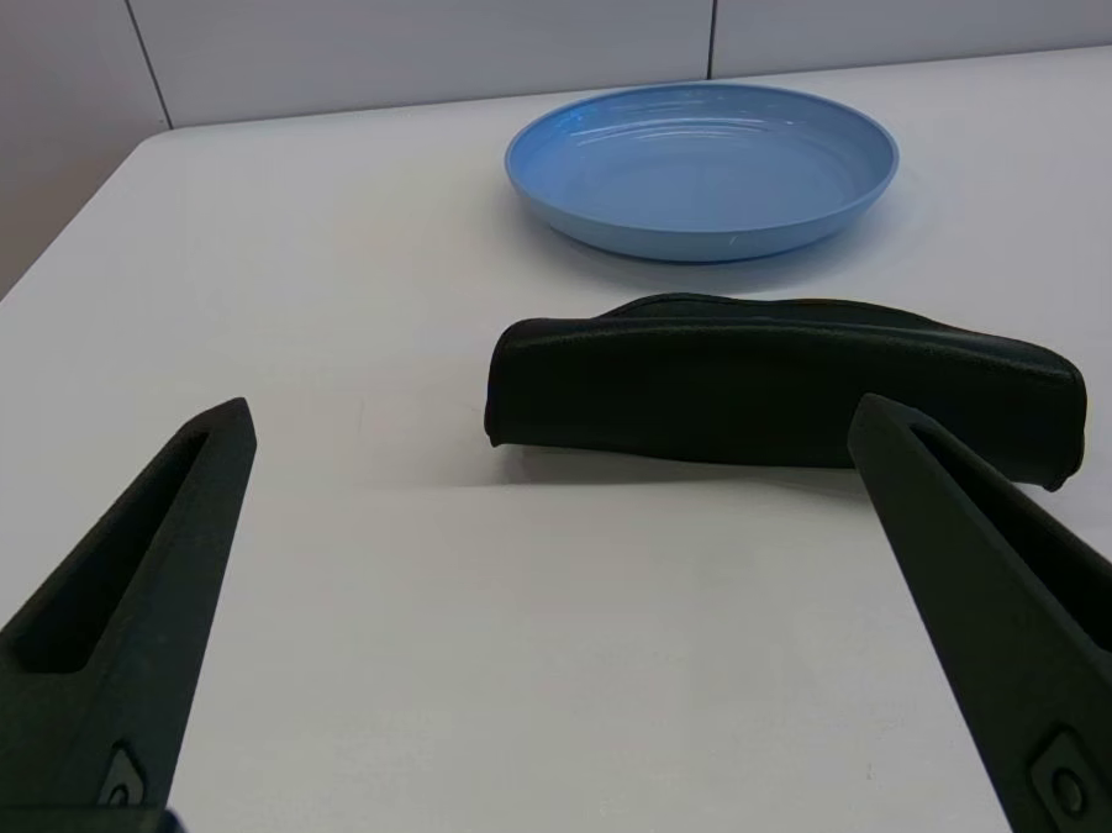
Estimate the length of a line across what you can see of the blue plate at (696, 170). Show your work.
Physical size ≈ 19.5 cm
Opposite edges: (509, 172), (894, 172)
Apparent size = 894 - 509 = 385 px
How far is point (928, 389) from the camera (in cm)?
24.2
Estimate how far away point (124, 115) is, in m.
0.587
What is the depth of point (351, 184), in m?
0.489
